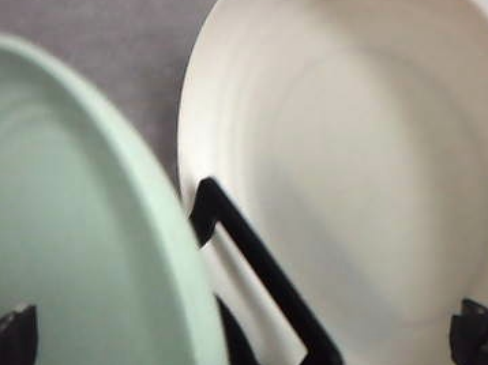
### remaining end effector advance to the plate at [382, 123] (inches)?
5.4

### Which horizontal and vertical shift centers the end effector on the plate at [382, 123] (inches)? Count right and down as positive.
2.2, -0.4

